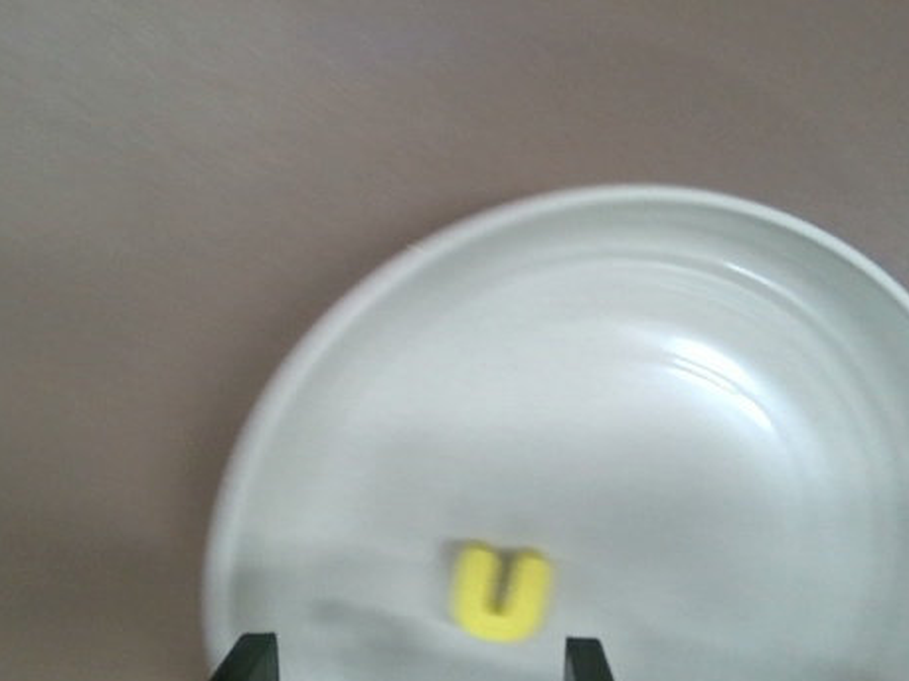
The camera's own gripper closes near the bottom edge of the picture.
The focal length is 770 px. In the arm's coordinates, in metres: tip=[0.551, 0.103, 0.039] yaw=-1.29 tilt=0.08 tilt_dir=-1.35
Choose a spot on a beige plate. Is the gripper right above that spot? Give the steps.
Beige plate: pixel (728, 415)
Where the gripper would land: (420, 604)
Error right in the picture ≈ 0.083 m
Error up in the picture ≈ 0.049 m
Picture right, in the arm's axes = (cos(yaw), sin(yaw)) = (cos(-1.29), sin(-1.29)) = (0.277, -0.961)
Picture up, in the arm's axes = (-sin(yaw), cos(yaw)) = (0.961, 0.277)
Move = error right × picture right + error up × picture up = 0.083 × (0.277, -0.961) + 0.049 × (0.961, 0.277) = (0.070, -0.066) m
Goal = tip + move = (0.551, 0.103) + (0.070, -0.066) = (0.621, 0.037) m
Distance to move = √(0.070² + (-0.066)²) = 0.096 m
Lined up (within 0.02 m)? 0.096 ≥ 0.02, so no
